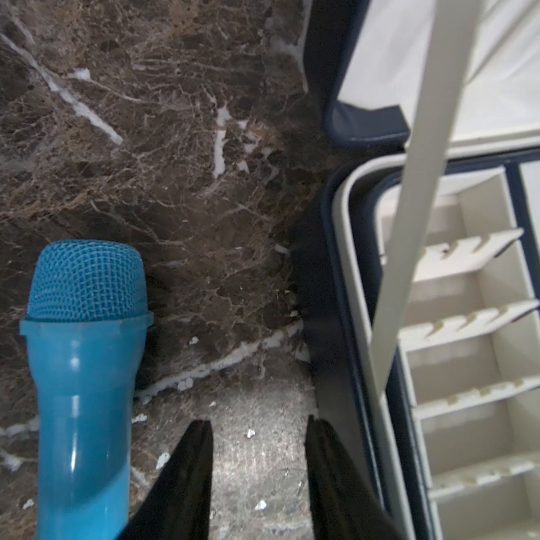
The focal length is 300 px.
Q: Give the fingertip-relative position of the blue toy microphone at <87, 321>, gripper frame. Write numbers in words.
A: Six centimetres left; two centimetres up; three centimetres forward
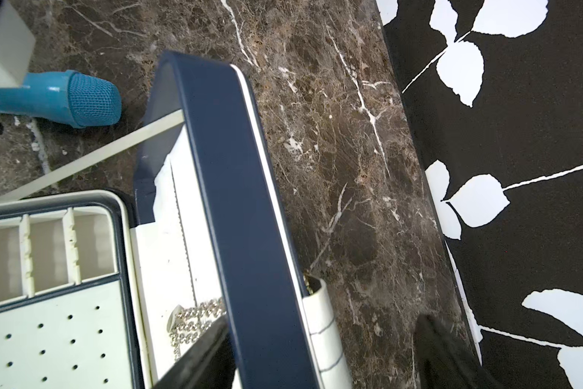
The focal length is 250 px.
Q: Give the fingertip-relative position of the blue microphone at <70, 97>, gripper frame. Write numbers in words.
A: Twenty-three centimetres left; five centimetres up; seventeen centimetres forward
